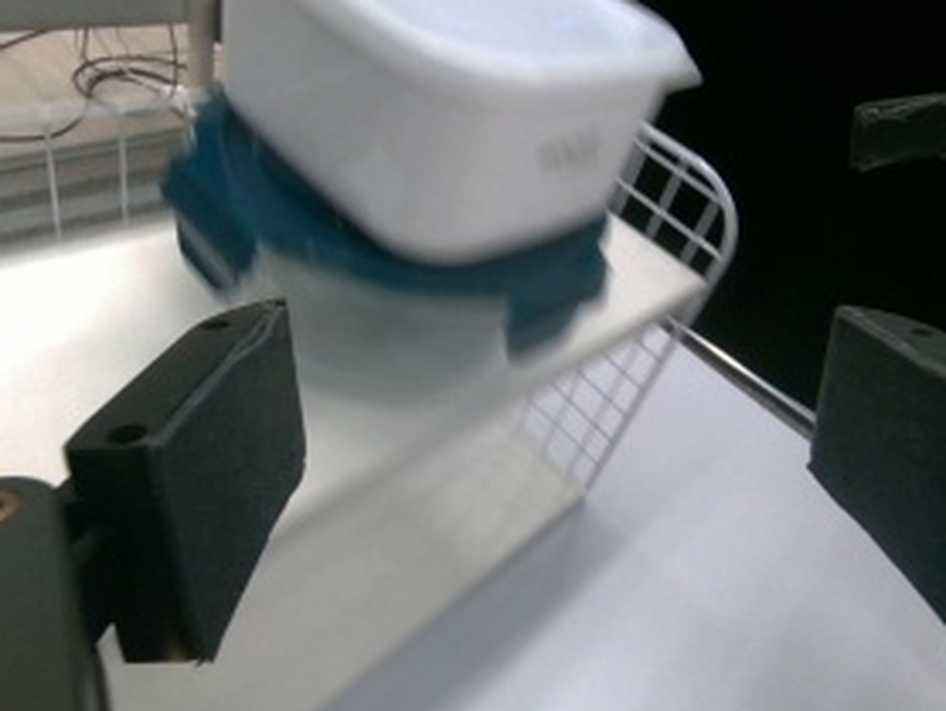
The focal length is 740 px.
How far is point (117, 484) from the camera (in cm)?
6.9
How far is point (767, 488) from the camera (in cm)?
59.9
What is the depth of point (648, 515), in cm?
54.0
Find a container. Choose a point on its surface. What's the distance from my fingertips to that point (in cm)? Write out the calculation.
Where the fingertips would meet: at (576, 381), depth: about 11.2 cm
Container: at (454, 86), depth: about 18.3 cm
Ahead = object depth - fingertip depth = 18.3 - 11.2 = 7.1 cm
Right of the fingertips: about -2.4 cm
Down from the fingertips: about -7.2 cm
Total distance = sqrt(ahead^2 + right^2 + down^2) = sqrt(7.1^2 + (-2.4)^2 + (-7.2)^2) = 10.4 cm
